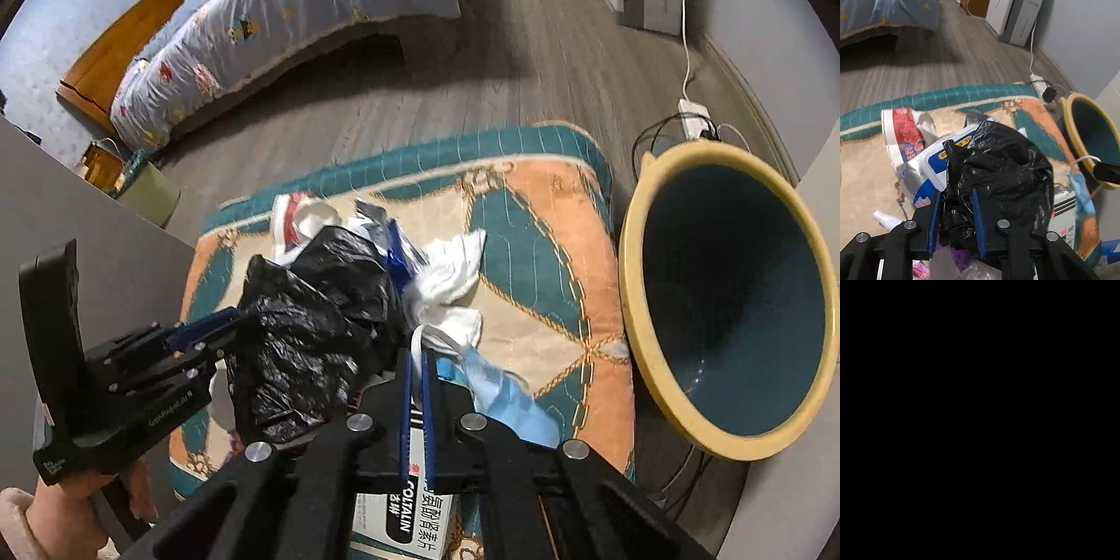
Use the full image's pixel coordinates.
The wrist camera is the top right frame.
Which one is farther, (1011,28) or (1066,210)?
(1011,28)

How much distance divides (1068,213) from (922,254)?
0.180 m

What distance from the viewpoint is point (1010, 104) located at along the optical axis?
0.292 m

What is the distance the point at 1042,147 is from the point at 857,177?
30.0 cm

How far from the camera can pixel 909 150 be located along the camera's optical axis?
20.2 centimetres

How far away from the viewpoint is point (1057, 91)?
83.1 cm

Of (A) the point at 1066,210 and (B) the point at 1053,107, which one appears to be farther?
(B) the point at 1053,107

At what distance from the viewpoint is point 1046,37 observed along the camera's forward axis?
895 millimetres

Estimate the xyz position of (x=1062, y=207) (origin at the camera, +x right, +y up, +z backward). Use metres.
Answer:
(0.102, -0.077, -0.163)

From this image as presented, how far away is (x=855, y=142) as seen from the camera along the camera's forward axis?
192 mm

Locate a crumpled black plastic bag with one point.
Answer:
(999, 159)

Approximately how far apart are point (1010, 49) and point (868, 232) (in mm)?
1177

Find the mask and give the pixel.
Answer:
(1082,193)

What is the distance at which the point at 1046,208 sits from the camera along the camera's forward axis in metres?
0.121

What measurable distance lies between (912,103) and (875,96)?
435 mm

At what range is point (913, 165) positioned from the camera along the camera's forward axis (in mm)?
167

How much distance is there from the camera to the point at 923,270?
13.5 cm

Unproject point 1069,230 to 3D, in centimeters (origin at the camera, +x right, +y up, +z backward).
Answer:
(12.2, -11.1, -16.2)

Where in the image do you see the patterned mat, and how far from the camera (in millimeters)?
(853, 164), 180 millimeters

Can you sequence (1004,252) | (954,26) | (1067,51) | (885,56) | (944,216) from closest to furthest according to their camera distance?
(1004,252) → (944,216) → (885,56) → (1067,51) → (954,26)
